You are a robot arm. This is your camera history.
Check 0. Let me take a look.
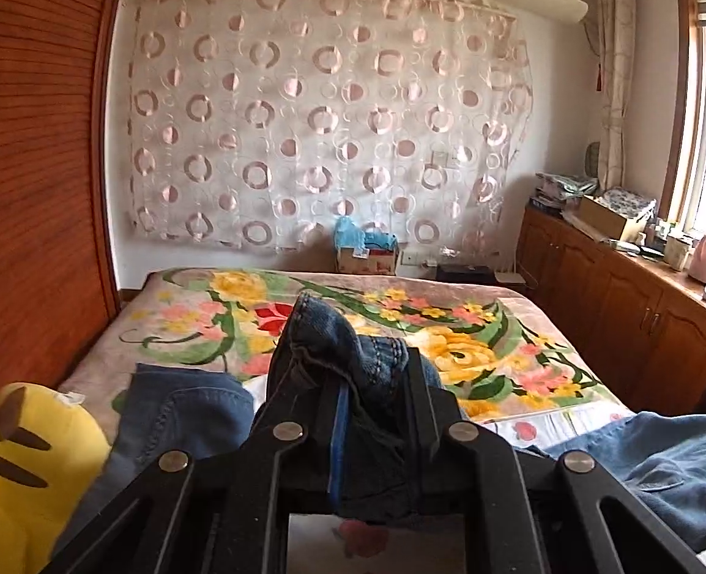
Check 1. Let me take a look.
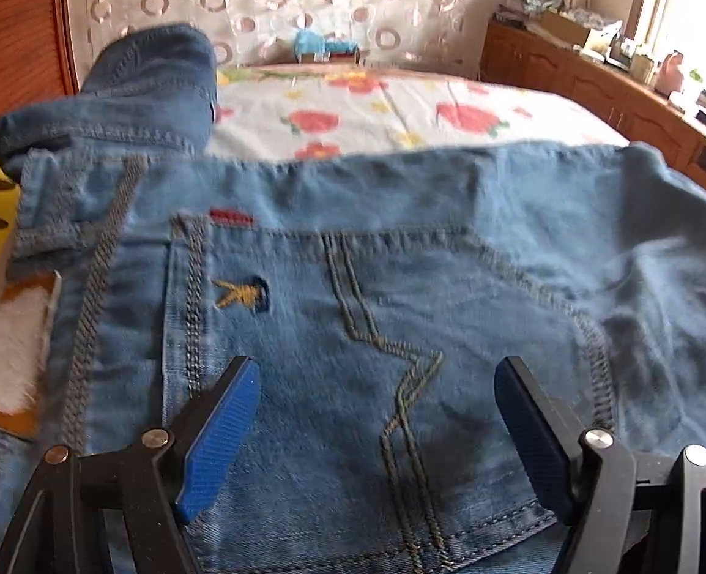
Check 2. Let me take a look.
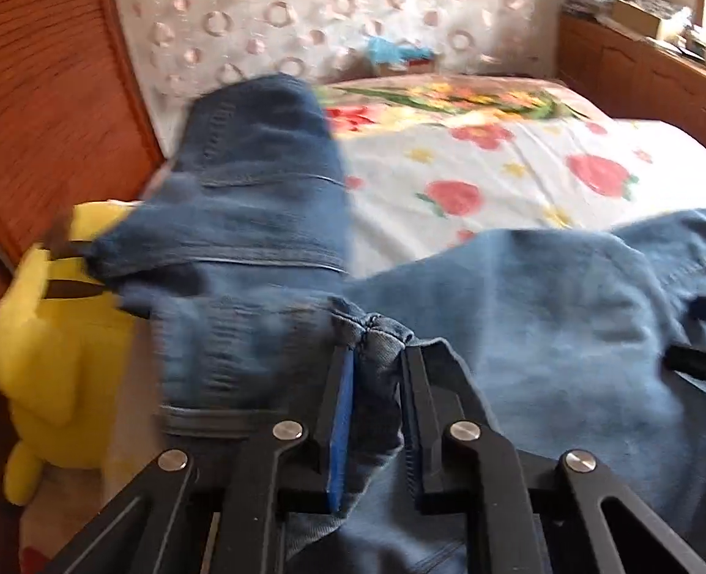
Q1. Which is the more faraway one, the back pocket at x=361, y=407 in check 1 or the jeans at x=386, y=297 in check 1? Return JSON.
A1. {"result": "jeans"}

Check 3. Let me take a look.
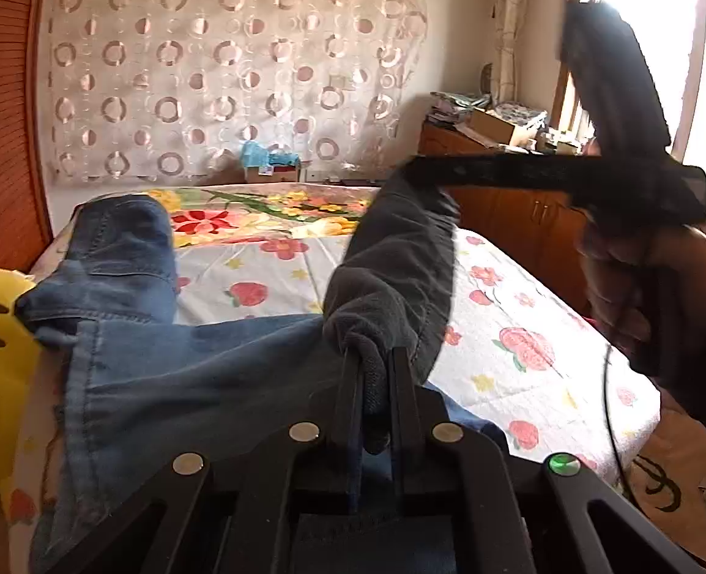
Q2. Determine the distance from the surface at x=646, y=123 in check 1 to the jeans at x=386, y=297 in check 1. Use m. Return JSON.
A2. {"result_m": 1.46}

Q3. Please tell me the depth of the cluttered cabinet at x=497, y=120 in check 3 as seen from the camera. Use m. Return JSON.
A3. {"result_m": 1.67}

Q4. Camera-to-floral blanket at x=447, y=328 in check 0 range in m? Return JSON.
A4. {"result_m": 1.13}

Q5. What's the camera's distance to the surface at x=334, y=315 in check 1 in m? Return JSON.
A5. {"result_m": 0.14}

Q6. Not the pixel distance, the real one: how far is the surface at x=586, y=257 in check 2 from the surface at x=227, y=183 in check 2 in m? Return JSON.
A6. {"result_m": 0.23}

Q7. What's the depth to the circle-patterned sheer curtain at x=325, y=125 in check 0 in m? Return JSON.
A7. {"result_m": 1.70}

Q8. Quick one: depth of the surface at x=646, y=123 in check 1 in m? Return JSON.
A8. {"result_m": 0.97}

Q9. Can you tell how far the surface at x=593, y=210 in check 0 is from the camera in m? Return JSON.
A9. {"result_m": 1.51}

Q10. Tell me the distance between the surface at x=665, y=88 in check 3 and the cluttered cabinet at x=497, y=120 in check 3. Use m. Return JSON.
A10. {"result_m": 0.89}

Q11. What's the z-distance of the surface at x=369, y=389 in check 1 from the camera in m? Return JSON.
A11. {"result_m": 0.12}

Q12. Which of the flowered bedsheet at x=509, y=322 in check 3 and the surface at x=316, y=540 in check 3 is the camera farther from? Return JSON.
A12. {"result": "flowered bedsheet at x=509, y=322 in check 3"}

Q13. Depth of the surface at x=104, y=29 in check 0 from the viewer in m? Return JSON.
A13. {"result_m": 0.67}

